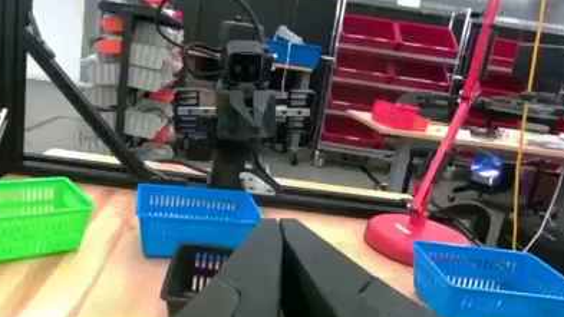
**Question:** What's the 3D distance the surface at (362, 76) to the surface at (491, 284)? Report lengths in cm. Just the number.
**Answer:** 393.2

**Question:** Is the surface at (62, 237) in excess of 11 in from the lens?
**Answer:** yes

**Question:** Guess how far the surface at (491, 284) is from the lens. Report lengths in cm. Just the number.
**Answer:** 57.7

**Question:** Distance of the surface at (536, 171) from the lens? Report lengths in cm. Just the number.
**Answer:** 382.8

